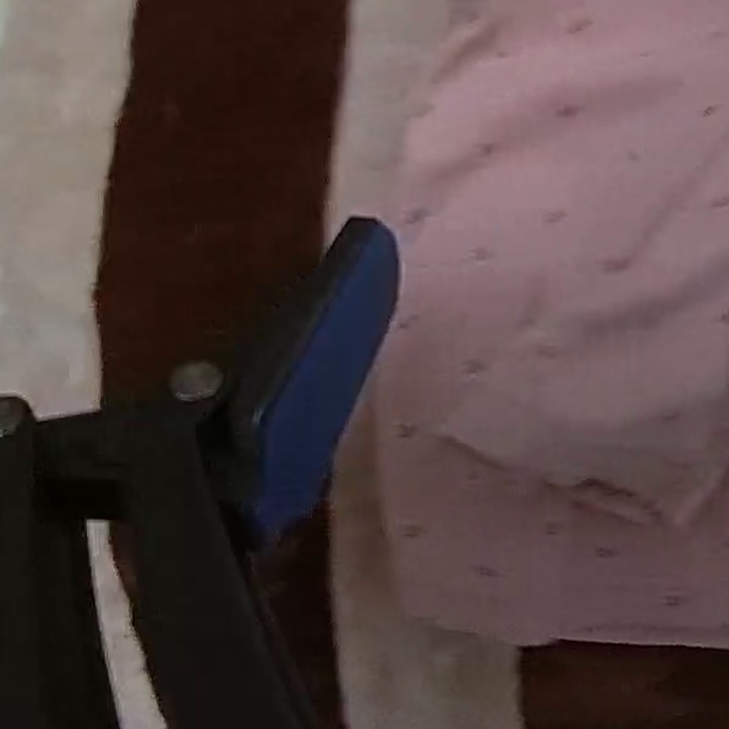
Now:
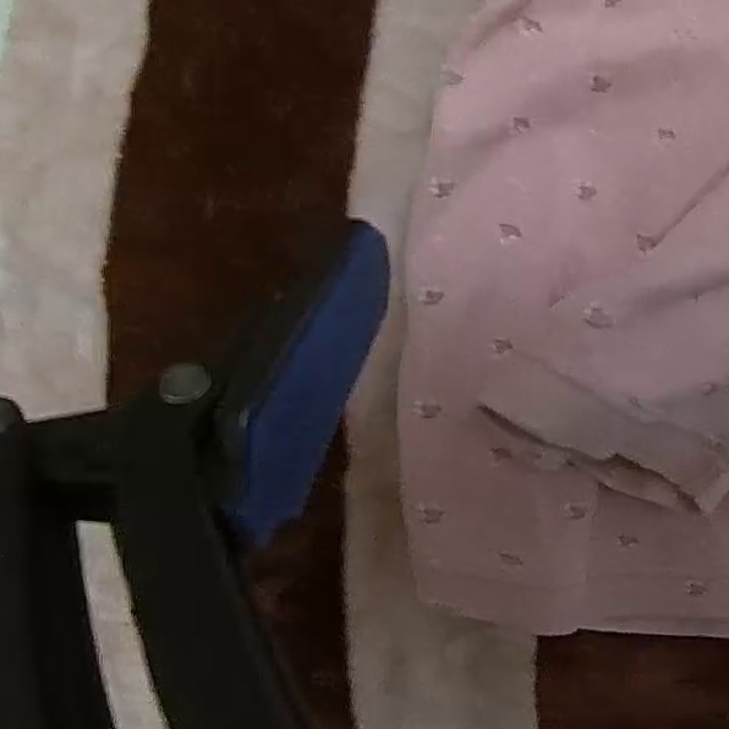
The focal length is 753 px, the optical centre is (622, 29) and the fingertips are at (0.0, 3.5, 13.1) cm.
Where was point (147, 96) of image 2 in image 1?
[130, 129]
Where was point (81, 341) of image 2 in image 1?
[74, 367]
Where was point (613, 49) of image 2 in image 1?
[578, 75]
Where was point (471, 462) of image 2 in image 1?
[448, 480]
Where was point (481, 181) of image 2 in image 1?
[451, 207]
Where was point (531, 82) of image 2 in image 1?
[499, 109]
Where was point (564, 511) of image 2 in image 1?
[540, 526]
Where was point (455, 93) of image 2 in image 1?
[425, 122]
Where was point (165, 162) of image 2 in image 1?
[149, 193]
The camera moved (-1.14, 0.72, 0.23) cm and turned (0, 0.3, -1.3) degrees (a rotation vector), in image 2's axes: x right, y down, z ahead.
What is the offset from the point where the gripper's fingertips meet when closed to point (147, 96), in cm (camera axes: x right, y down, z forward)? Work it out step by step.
Same point in image 1: (130, 129)
Lens distortion: too large to triangulate
Depth by eye ≈ 19.1 cm
Right of the camera ≈ -14.1 cm
Down from the camera ≈ 2.0 cm
Offset = (right, down, depth) - fingertips = (-14.1, 2.0, 19.1) - (0.0, 3.5, 13.1) = (-14.1, -1.5, 6.0) cm
Between the fingers? no
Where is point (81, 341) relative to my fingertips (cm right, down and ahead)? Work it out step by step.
Same point in image 1: (74, 367)
Lens distortion: too large to triangulate
Depth by eye ≈ 16.4 cm
Right of the camera ≈ -15.9 cm
Down from the camera ≈ 9.2 cm
Offset = (right, down, depth) - fingertips = (-15.9, 9.2, 16.4) - (0.0, 3.5, 13.1) = (-15.9, 5.7, 3.3) cm
Between the fingers? no
